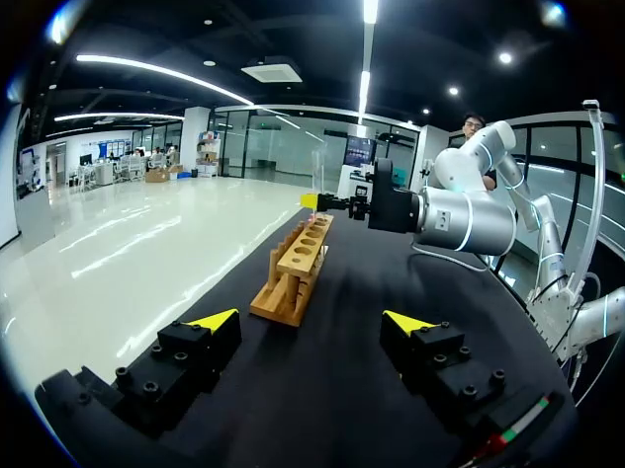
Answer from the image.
Operator: checking depth order, the rack at pixel (x=294, y=269) or point (x=414, y=339) nearer the camera?
Robot: point (x=414, y=339)
Operator: Give the depth of point (x=210, y=179) relative to the camera. Report lengths in m. Digits only.
Robot: 5.92
Operator: Has point (x=197, y=243) got more than 0.96 m of space between it and the camera?
Robot: Yes.
Operator: From the camera, how far is point (x=254, y=240), in m? Digits only.
Robot: 2.38
Operator: Which one is less deep in the scene, point (x=286, y=64) or point (x=295, y=168)?
Robot: point (x=286, y=64)
